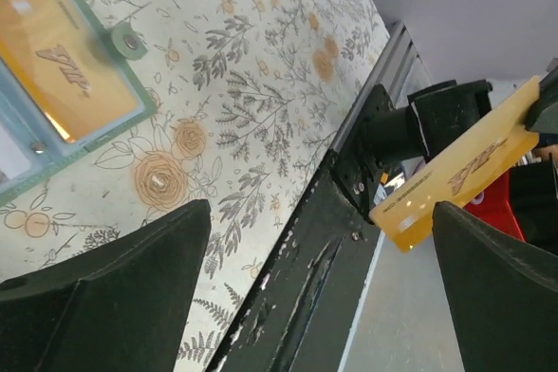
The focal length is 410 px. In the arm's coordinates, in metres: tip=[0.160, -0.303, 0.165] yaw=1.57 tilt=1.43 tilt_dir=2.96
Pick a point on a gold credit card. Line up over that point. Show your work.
Gold credit card: pixel (27, 18)
Spot straight below the gripper: (109, 260)
Error right in the picture ~ -0.081 m
Error up in the picture ~ 0.114 m
Picture right, in the arm's axes = (cos(yaw), sin(yaw)) = (cos(1.57), sin(1.57)) = (0.001, 1.000)
Picture up, in the arm's axes = (-sin(yaw), cos(yaw)) = (-1.000, 0.001)
Move = error right * picture right + error up * picture up = -0.081 * (0.001, 1.000) + 0.114 * (-1.000, 0.001) = (-0.114, -0.081) m
New position = tip + move = (0.160, -0.303) + (-0.114, -0.081) = (0.046, -0.384) m
Distance to move = sqrt((-0.114)**2 + (-0.081)**2) = 0.140 m
Lined up to begin with (within 0.02 m)? 0.140 >= 0.02, so no
